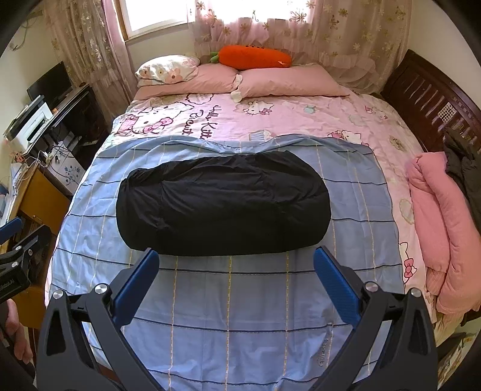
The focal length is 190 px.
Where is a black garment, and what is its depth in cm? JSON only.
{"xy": [259, 202], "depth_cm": 42.5}
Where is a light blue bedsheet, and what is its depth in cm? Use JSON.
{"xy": [246, 322], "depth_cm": 38.8}
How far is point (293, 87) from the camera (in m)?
0.883
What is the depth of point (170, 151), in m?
0.702
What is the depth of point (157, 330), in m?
0.370
